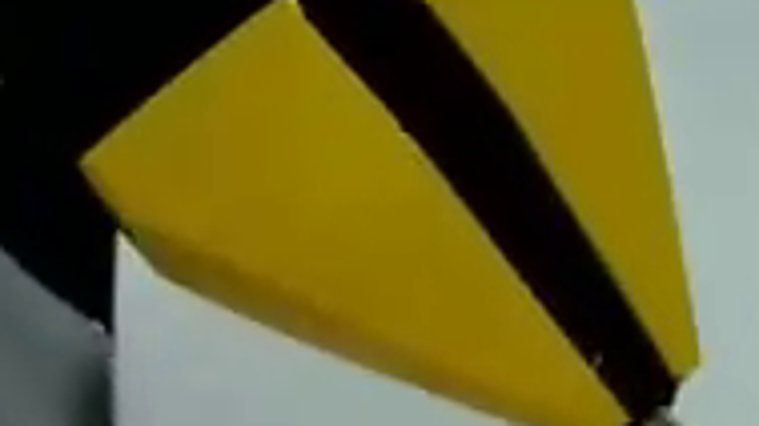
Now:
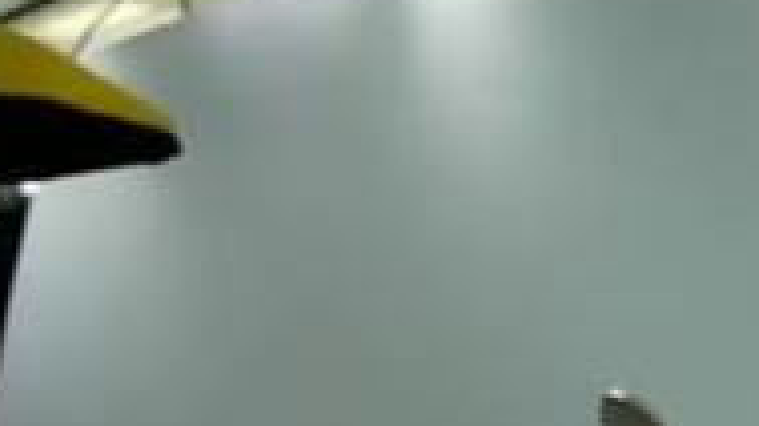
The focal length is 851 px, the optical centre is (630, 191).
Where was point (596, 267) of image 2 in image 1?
[726, 137]
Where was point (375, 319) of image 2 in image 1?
hidden
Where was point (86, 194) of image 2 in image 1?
hidden
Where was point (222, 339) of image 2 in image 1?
hidden
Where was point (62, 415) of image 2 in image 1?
hidden
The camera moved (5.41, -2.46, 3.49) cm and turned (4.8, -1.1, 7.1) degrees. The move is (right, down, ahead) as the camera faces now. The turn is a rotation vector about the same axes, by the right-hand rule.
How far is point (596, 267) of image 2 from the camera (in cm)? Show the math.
Same point in image 1: (726, 137)
Lens distortion: small
Corrected for the turn = (726, 137) rotated by (-4.8, 1.1, -7.1) degrees = (739, 196)
Parallax in x = 739 - 596 = 143 px
Pixels from centre = 739 - 630 = 109 px
Depth = (focal length · move right - pixels from centre · move ahead) / parallax = (851 · 5.41 - 109 · 3.49) / 143 = (4603.91 - 380.41) / 143 = 4223.5 / 143 = 29.5 cm
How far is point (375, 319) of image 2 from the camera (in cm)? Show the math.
Same point in image 1: hidden, so can't triangulate
Depth ≈ 28.1 cm
